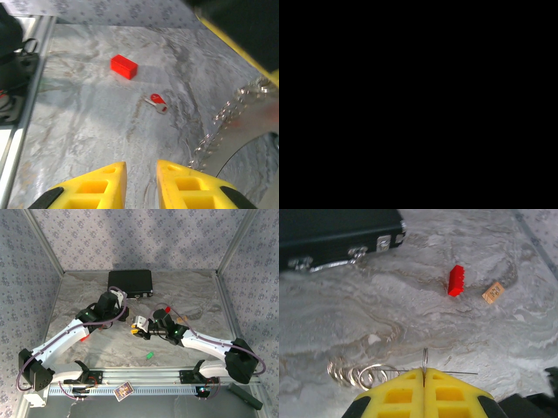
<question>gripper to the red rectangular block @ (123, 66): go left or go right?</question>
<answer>Pretty sure it's left.</answer>
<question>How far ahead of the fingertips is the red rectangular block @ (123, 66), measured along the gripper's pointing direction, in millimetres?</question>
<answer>About 311 mm.</answer>
